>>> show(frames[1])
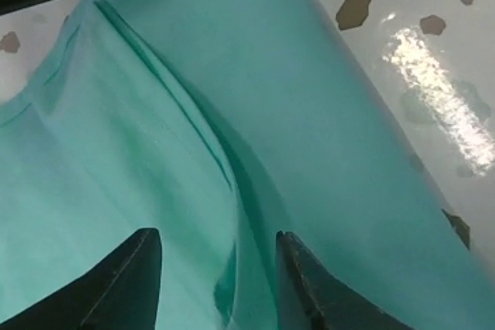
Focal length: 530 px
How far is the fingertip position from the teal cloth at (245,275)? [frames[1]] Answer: 4.2 cm
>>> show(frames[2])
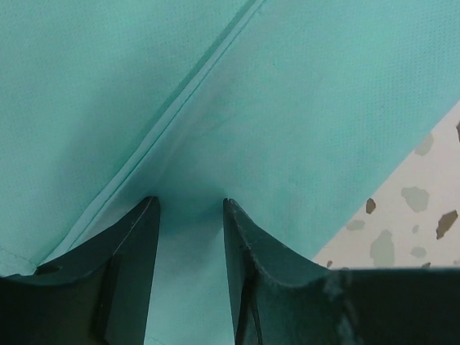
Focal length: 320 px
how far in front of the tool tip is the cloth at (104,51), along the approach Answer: 3.4 cm
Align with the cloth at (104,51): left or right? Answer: Left
